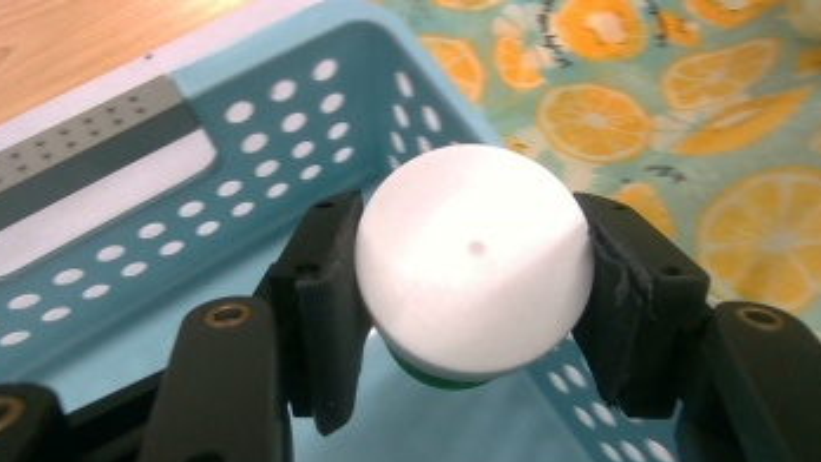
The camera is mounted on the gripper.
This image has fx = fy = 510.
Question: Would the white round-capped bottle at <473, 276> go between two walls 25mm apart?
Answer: No.

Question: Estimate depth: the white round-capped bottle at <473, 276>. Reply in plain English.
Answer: The camera is 80mm from the white round-capped bottle at <473, 276>.

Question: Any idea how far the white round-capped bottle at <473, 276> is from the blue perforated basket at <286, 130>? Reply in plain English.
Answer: Close to 119mm.

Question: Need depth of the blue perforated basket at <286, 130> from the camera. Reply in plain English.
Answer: The depth is 172mm.

